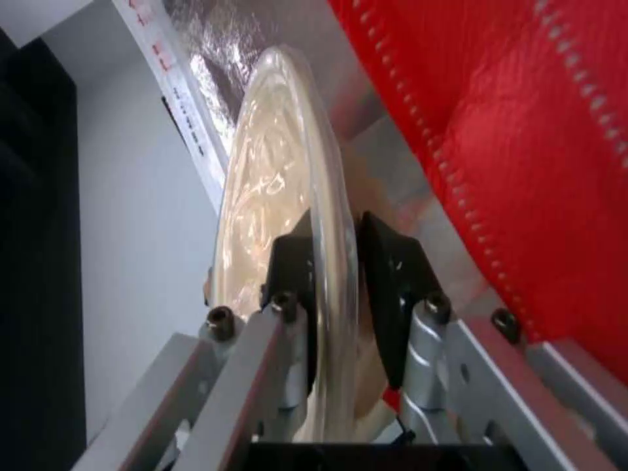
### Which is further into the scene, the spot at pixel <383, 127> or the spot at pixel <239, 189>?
The spot at pixel <383, 127>.

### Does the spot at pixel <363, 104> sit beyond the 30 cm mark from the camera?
Yes.

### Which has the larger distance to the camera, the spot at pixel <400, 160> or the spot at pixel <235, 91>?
The spot at pixel <400, 160>.

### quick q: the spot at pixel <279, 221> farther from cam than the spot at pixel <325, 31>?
No.

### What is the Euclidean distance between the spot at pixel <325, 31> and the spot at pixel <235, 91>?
11.0 cm.

